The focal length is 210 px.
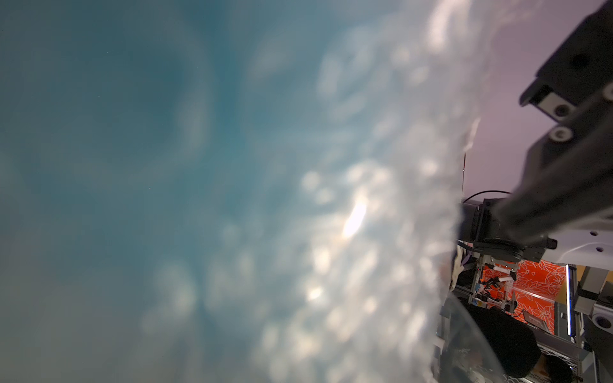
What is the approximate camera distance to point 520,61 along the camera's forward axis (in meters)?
0.429

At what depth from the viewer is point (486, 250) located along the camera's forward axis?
340 mm

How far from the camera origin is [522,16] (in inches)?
15.55

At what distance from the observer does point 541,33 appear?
398mm

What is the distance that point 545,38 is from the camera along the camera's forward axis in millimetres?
399

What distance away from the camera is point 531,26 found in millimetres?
399

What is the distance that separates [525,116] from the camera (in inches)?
18.67
